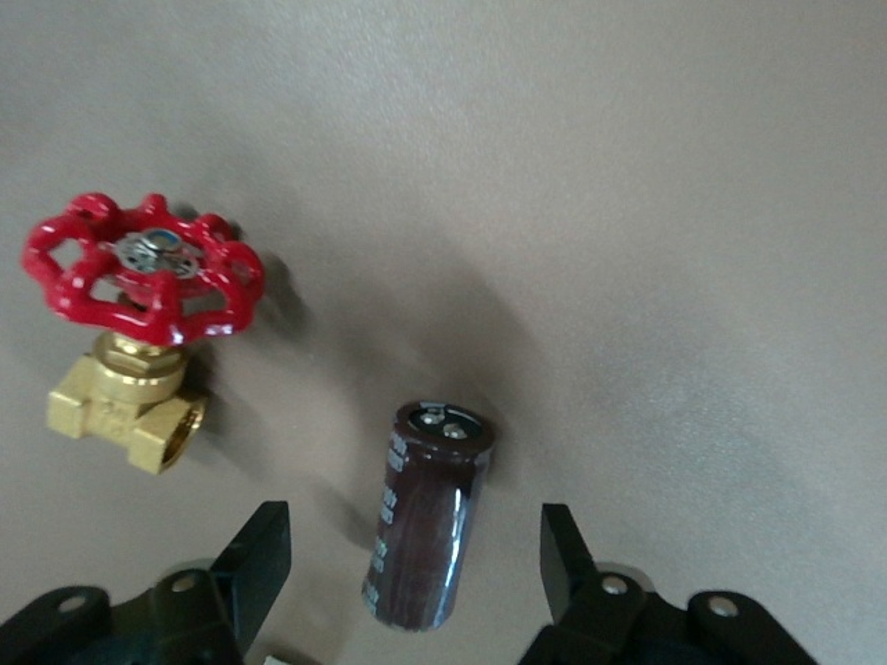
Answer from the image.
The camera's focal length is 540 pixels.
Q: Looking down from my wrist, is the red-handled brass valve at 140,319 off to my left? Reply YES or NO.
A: YES
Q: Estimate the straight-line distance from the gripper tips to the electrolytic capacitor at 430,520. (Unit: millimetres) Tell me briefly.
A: The gap between the jaw tips and the electrolytic capacitor at 430,520 is about 19 mm.
